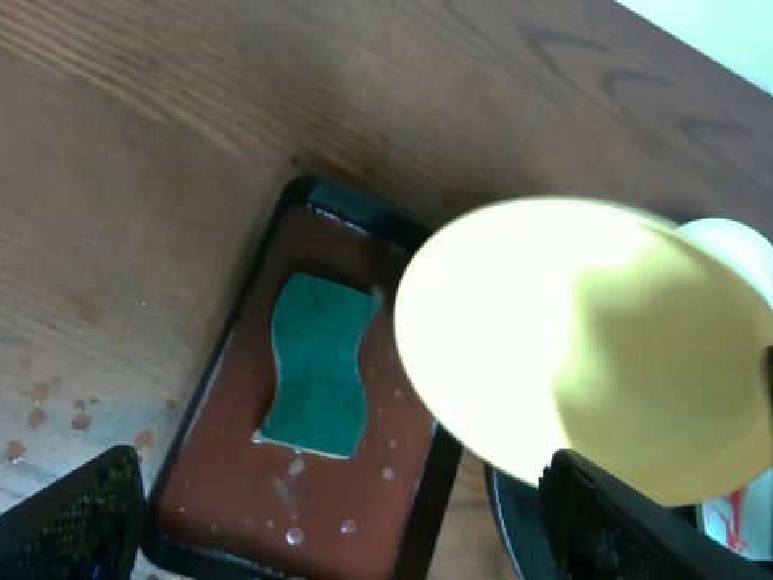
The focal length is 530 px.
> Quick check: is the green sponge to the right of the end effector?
no
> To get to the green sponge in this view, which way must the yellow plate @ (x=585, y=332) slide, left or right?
left
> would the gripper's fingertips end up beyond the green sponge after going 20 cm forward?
no
